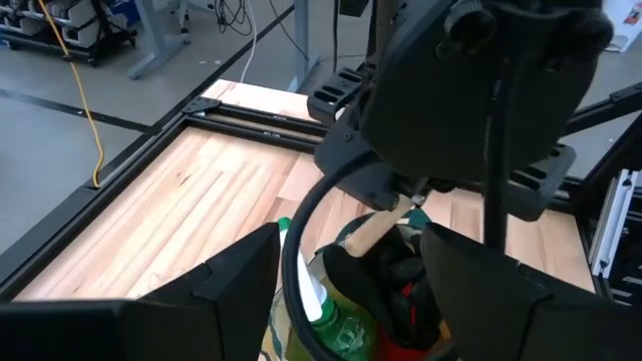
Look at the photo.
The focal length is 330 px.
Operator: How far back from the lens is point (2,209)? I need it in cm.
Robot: About 156 cm from the camera.
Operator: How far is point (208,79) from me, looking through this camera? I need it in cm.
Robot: 244 cm or so.
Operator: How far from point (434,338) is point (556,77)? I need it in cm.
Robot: roughly 29 cm
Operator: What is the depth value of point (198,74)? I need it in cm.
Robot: Looks like 248 cm.
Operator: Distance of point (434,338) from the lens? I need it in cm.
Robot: The depth is 31 cm.
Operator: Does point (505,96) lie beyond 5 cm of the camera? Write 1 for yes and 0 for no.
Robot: 1
